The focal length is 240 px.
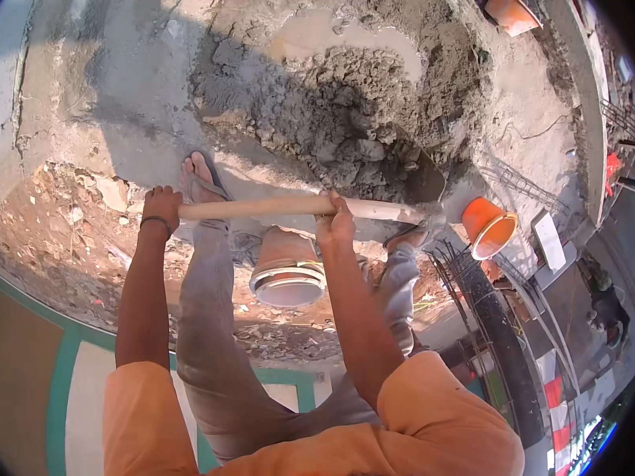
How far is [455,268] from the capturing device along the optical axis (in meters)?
1.115

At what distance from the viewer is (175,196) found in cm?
44.2

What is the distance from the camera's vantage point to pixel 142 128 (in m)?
0.491

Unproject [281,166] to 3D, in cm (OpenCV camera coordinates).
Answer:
(-10.9, -22.1, 72.5)

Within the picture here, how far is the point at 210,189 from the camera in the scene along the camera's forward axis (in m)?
0.611

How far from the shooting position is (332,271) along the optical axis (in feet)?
1.423

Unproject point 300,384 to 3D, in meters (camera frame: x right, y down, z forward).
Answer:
(-0.150, 1.627, 2.356)

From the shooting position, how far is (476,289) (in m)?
1.273

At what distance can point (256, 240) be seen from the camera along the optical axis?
3.362ft

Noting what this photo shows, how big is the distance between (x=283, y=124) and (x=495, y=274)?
1863mm

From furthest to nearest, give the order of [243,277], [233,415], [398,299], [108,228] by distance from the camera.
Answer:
[243,277], [108,228], [398,299], [233,415]

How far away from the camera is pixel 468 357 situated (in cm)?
295.4

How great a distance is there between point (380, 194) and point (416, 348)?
0.716 meters

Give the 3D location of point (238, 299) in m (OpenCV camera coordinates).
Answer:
(-0.466, 0.373, 1.380)

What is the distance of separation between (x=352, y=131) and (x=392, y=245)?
1.514 ft

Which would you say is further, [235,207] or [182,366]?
[235,207]

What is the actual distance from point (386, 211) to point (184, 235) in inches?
32.85

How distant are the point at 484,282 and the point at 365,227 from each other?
42.07 inches

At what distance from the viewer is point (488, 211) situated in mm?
754

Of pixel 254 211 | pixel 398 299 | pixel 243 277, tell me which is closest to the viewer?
pixel 254 211

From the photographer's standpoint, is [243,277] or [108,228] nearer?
[108,228]

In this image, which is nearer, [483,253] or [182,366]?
[182,366]

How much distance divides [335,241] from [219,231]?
297mm
